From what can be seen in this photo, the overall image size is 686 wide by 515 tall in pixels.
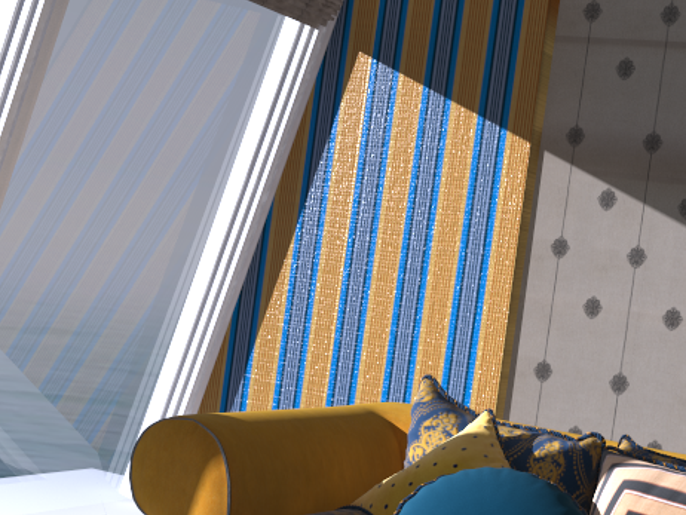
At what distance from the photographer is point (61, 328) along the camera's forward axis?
96.8 ft

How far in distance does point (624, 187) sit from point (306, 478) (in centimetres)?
207

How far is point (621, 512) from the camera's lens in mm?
2909

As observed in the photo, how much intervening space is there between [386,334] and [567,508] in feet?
7.89

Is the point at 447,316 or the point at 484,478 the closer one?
the point at 484,478

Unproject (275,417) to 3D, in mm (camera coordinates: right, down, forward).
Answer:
(-169, 408, 3377)

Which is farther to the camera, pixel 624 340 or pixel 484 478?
pixel 624 340

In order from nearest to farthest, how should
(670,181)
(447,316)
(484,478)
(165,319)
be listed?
(484,478) < (670,181) < (447,316) < (165,319)

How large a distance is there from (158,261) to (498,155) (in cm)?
2580

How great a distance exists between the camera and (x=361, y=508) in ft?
10.7

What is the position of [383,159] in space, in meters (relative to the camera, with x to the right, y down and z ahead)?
(0.17, -0.39, 5.34)

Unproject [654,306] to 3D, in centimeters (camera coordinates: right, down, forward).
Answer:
(114, 18, 474)

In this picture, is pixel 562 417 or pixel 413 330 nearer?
pixel 562 417

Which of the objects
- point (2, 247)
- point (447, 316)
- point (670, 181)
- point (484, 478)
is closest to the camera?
point (484, 478)

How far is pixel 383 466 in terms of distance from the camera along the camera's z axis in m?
3.63

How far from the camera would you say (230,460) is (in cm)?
309

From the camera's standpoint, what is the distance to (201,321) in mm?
5619

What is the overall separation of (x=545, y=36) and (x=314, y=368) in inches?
64.3

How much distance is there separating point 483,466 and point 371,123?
2.47 metres

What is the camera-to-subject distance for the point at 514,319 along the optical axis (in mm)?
5064

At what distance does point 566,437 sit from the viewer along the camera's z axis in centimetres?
331

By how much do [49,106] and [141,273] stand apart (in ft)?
13.8

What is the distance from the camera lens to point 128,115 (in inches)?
1171
